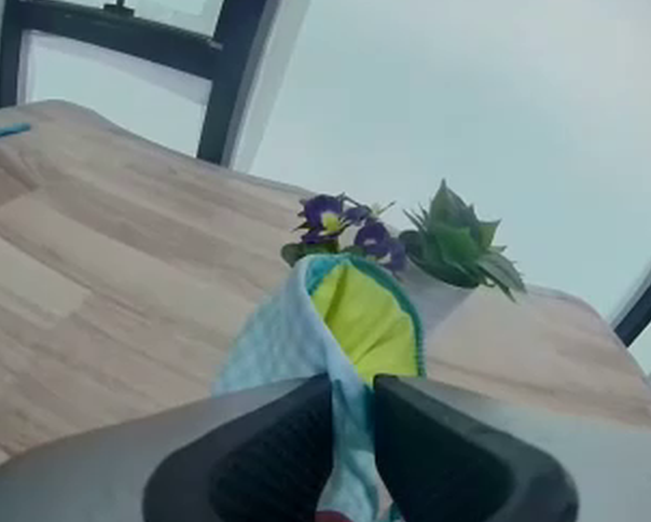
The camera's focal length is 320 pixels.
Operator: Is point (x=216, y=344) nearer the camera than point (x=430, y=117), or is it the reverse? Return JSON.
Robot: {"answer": "point (x=216, y=344)"}
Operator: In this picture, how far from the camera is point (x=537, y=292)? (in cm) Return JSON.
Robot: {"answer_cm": 61.6}
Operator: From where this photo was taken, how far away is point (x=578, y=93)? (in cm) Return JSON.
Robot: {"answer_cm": 70.6}
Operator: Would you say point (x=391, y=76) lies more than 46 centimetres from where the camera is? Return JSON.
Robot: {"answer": true}
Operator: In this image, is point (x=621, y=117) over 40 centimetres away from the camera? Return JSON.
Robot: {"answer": true}
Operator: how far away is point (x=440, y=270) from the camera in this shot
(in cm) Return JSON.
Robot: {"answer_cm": 31.0}
